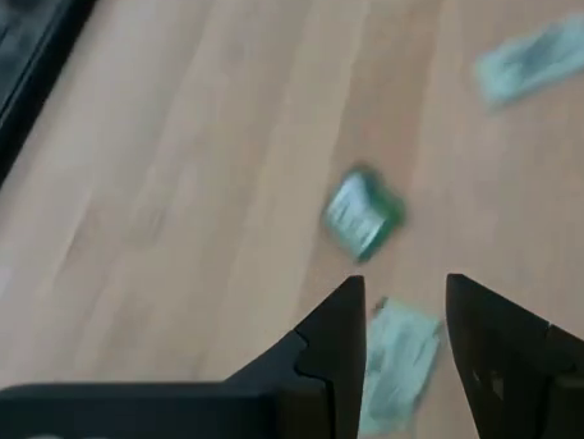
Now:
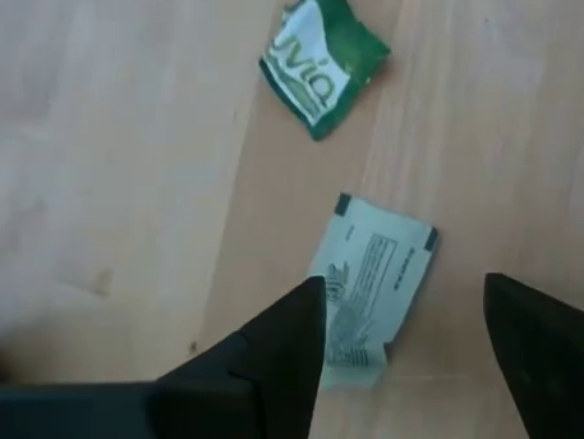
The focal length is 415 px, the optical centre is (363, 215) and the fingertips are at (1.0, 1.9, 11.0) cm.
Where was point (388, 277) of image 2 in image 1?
[410, 357]
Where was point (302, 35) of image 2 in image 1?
[350, 198]
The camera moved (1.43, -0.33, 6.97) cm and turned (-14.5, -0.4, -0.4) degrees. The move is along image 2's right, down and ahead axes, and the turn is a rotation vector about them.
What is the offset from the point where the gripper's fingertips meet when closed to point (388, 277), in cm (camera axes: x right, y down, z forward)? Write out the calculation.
Match in image 1: (410, 357)
Lens distortion: small
With the camera's turn undone = (410, 357) rotated by (14.5, 0.4, 0.4) degrees = (410, 247)
Disparity in y = 247 - 277 = -30 px
Pixels from centre = 247 - 215 = 32 px
Depth = (focal length * move down - pixels from centre * move ahead) / disparity = (415 * (-0.33) - 32 * 6.97) / (-30) = (-136.95 - 223.04) / (-30) = -359.99 / (-30) = 12.0 cm
Right of the camera = (x - centre x) * depth / focal length = (388 - 363) * 12.0 / 415 = 0.7 cm
Down from the camera = (y - centre y) * depth / focal length = (277 - 215) * 12.0 / 415 = 1.8 cm
Offset = (right, down, depth) - fingertips = (0.7, 1.8, 12.0) - (1.0, 1.9, 11.0) = (-0.3, -0.1, 1.0) cm
Would closing now pinch that exact spot? maybe
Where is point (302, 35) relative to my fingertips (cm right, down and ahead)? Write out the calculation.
Match in image 1: (350, 198)
Lens distortion: small
With the camera's turn undone = (350, 198) rotated by (14.5, 0.4, 0.4) degrees = (353, 89)
Disparity in y = 89 - 35 = 54 px
Pixels from centre = 89 - 215 = -126 px
Depth = (focal length * move down - pixels from centre * move ahead) / disparity = (415 * (-0.33) - (-126) * 6.97) / 54 = (-136.95 - (-878.22)) / 54 = 741.27 / 54 = 13.7 cm
Right of the camera = (x - centre x) * depth / focal length = (302 - 363) * 13.7 / 415 = -2.0 cm
Down from the camera = (y - centre y) * depth / focal length = (35 - 215) * 13.7 / 415 = -5.9 cm
Offset = (right, down, depth) - fingertips = (-2.0, -5.9, 13.7) - (1.0, 1.9, 11.0) = (-3.0, -7.8, 2.7) cm
Would closing now pinch that exact spot? no
